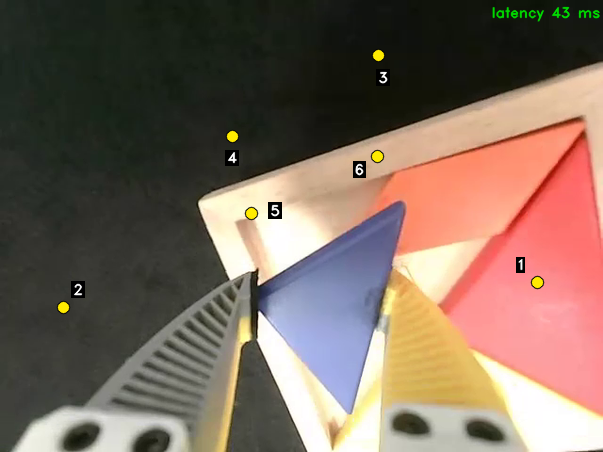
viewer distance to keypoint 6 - 12.1cm.
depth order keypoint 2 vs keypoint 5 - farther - Keypoint 2.
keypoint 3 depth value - 11.8cm.
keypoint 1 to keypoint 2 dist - 17.3cm.
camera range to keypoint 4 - 13.5cm.
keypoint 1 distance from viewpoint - 12.4cm.
